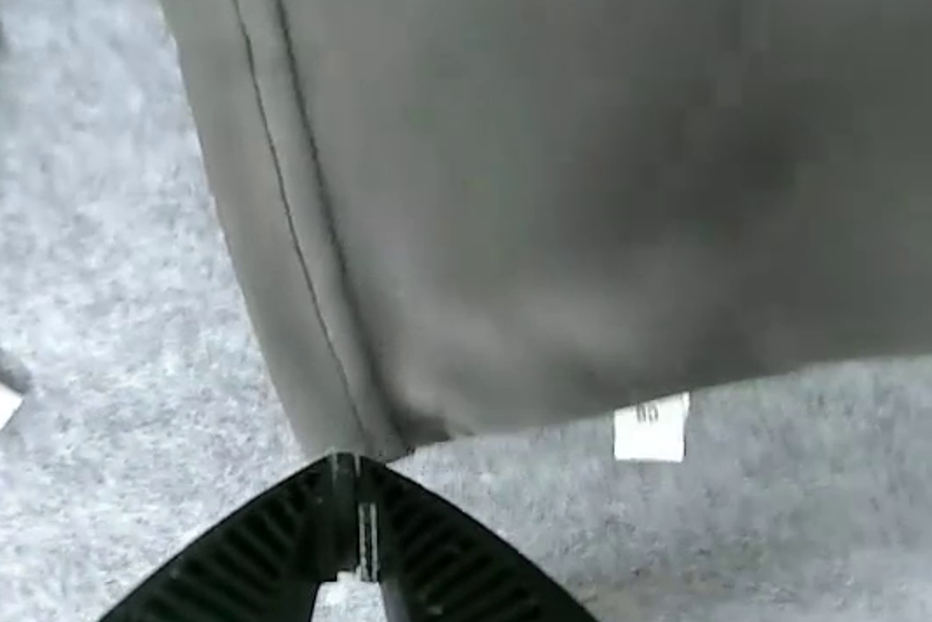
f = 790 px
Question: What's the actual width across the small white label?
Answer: 17 millimetres

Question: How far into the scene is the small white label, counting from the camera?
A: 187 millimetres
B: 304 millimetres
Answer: A

